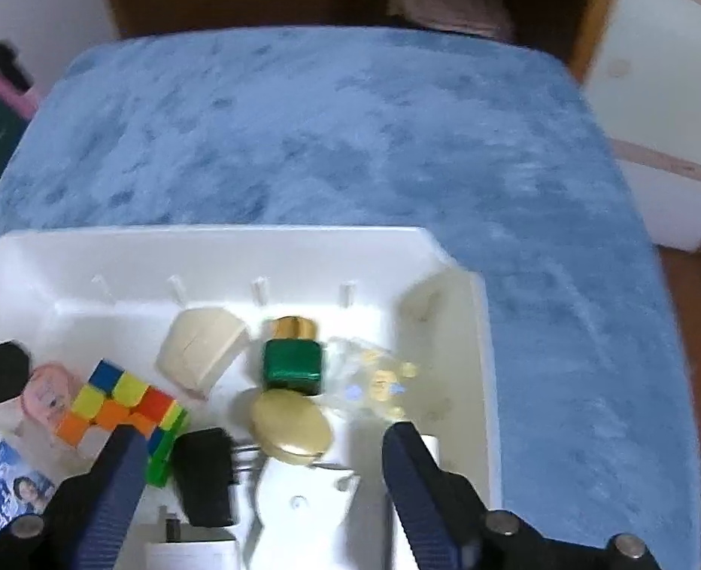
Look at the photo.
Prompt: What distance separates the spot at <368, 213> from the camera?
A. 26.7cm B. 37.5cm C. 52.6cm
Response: B

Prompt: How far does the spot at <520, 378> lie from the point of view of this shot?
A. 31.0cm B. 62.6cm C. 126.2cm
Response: A

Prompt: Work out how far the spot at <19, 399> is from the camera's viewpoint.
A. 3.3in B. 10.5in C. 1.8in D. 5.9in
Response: B

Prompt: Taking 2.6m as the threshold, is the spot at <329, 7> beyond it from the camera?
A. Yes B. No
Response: B

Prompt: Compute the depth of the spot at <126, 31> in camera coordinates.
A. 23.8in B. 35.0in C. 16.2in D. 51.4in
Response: D

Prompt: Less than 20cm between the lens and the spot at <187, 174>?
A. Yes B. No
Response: B

